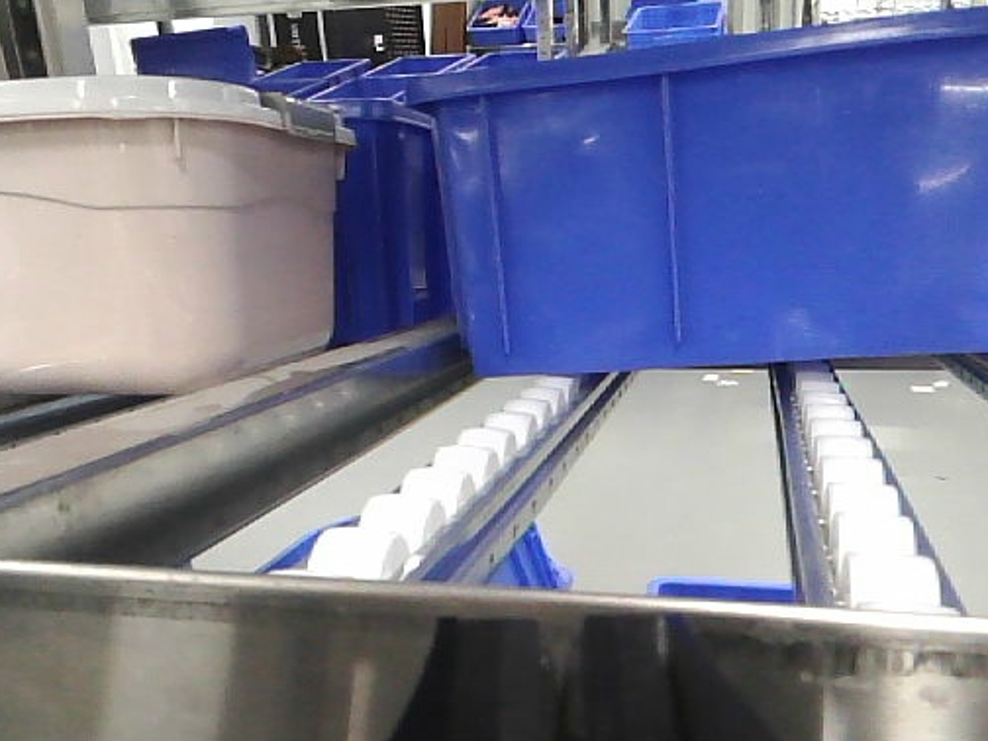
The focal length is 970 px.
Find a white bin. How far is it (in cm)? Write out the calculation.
Pixel: (128, 226)
Endpoints: (138, 77), (138, 393)
Size in pixels = 393 - 77 = 316 px
Physical size ≈ 15.1 cm
Distance from the camera = focal length · physical size / size in pixels = 970 · 15.1 / 316 = 46.4 cm
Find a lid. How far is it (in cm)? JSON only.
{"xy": [97, 97], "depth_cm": 43.4}
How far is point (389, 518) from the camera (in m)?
0.308
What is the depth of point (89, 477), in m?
0.284
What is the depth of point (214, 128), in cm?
46.2
